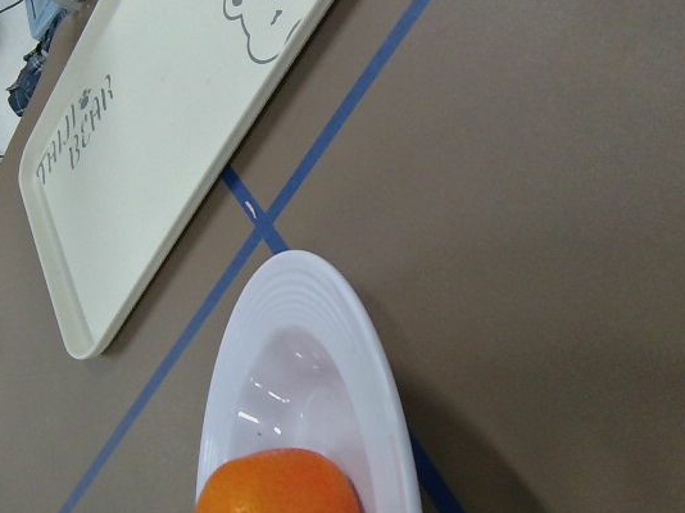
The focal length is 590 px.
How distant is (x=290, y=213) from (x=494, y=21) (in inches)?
5.52

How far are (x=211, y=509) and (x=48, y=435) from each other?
326mm

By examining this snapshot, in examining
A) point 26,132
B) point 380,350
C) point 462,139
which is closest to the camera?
point 380,350

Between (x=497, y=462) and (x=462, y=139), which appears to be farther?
(x=462, y=139)

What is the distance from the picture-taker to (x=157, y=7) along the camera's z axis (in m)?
0.47

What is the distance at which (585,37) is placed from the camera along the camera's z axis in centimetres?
23.0

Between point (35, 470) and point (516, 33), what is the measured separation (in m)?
0.46

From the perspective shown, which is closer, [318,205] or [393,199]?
[393,199]

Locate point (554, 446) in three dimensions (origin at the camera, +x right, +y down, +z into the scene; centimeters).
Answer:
(7.5, 6.7, 20.8)

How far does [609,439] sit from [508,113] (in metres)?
0.13

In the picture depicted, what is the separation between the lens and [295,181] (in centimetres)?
32.6

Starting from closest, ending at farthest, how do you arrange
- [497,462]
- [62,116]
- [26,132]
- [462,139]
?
[497,462]
[462,139]
[62,116]
[26,132]

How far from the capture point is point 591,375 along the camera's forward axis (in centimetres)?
20.4

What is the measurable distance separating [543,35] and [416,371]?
5.87 inches

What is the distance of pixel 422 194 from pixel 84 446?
0.32 m

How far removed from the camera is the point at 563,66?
23.4 centimetres

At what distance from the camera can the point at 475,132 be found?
0.26m

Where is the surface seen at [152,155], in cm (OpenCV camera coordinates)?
(-13.7, -7.3, 43.1)

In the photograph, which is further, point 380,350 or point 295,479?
point 295,479

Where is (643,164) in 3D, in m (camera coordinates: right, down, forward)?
(0.106, -0.032, 0.207)

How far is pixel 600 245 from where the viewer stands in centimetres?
21.1

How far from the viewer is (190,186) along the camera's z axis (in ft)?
1.28

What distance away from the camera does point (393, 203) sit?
10.94 inches
